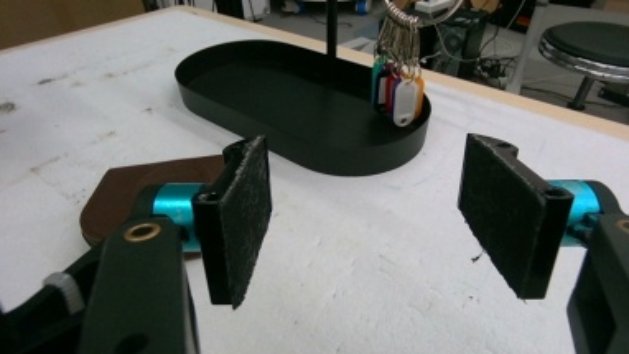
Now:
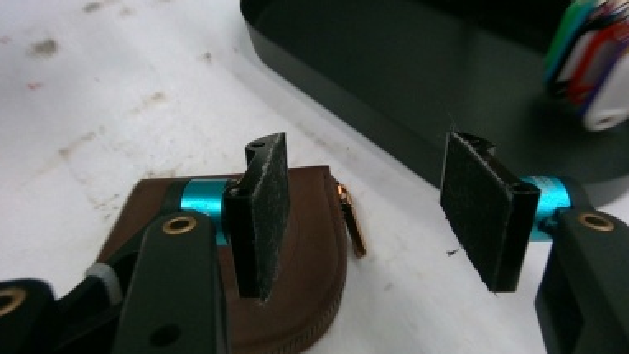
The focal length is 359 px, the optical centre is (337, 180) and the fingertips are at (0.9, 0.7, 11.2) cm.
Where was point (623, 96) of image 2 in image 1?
[406, 106]
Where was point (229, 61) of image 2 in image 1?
[166, 112]
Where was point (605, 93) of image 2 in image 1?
[396, 105]
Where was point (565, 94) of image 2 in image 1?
[385, 111]
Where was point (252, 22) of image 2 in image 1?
[186, 85]
